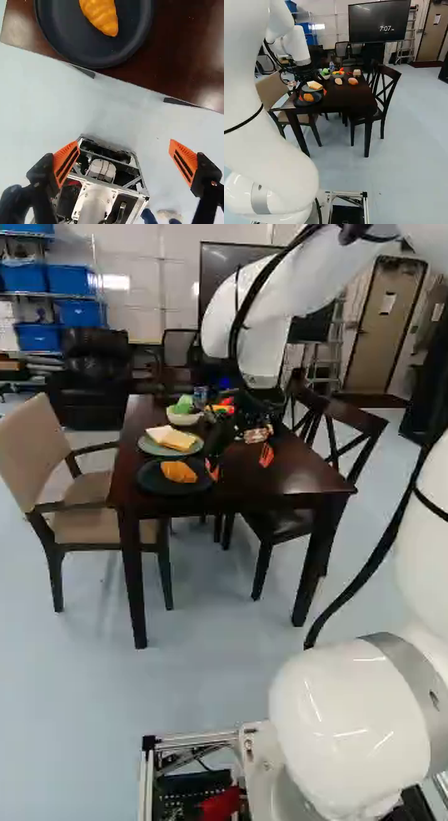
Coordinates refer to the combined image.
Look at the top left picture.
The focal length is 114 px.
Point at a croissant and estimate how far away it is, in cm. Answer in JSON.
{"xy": [101, 17], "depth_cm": 22.0}
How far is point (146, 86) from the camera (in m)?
0.293
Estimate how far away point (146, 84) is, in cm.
29.2
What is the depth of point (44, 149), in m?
1.030
